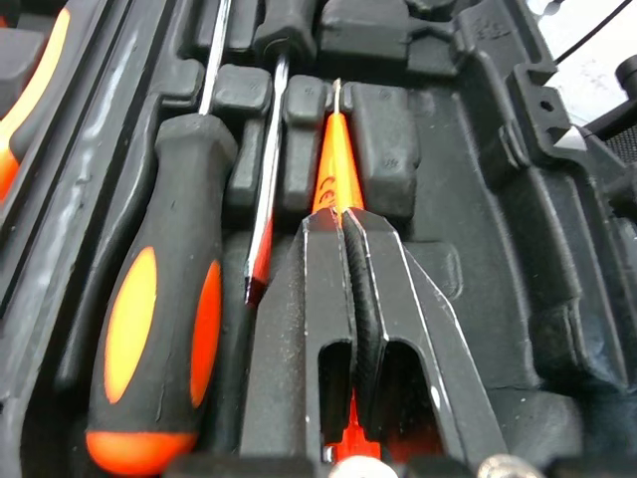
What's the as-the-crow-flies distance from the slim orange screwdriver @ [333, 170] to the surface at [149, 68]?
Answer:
0.067 m
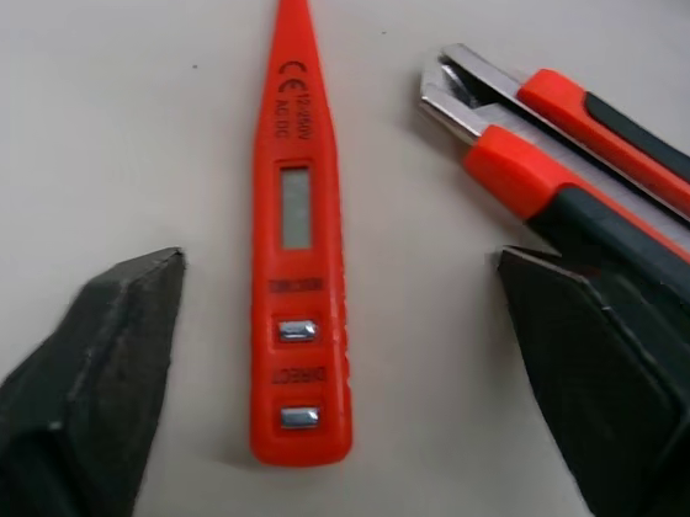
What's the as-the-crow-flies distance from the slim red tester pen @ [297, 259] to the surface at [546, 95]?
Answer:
0.068 m
